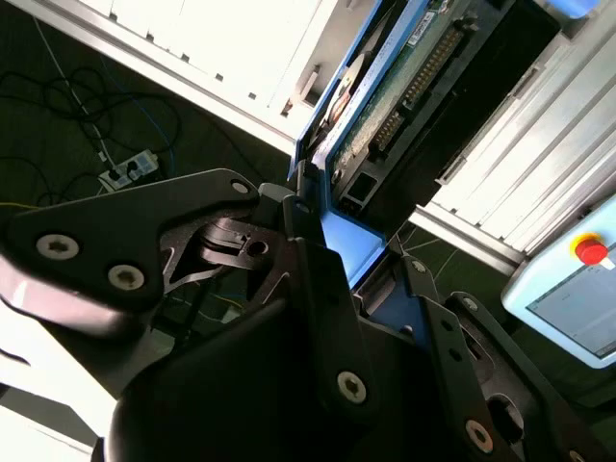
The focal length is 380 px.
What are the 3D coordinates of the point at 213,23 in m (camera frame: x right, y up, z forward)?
(-0.095, 0.209, 0.385)

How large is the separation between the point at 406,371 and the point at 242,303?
1.622 meters

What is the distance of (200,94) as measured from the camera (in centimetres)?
42.0

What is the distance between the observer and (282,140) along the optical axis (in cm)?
44.2

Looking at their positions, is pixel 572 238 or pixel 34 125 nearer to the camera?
pixel 572 238

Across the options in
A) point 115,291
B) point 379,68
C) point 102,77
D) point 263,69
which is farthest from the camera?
point 102,77

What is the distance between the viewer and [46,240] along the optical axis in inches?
2.64

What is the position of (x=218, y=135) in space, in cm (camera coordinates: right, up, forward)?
(-30.1, 32.3, 130.5)

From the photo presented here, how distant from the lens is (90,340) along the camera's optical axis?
6.6 centimetres

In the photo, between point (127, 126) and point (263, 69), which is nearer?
point (263, 69)

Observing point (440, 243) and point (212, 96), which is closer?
point (212, 96)

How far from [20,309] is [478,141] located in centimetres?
45.0

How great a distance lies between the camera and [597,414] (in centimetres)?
187.3

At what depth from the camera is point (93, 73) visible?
48.14 inches

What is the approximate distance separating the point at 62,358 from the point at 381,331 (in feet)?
0.219

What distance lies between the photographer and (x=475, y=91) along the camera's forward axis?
112 mm

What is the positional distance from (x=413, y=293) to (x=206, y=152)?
1.317m

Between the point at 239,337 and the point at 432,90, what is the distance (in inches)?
3.63

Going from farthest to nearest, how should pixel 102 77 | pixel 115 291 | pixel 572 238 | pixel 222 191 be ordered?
pixel 102 77 → pixel 572 238 → pixel 222 191 → pixel 115 291

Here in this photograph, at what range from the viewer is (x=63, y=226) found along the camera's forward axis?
7.1 centimetres

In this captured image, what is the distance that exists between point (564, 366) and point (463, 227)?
1.741 metres

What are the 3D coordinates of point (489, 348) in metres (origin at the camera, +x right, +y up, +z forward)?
(0.053, -0.035, 0.110)

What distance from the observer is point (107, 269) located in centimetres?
6.8
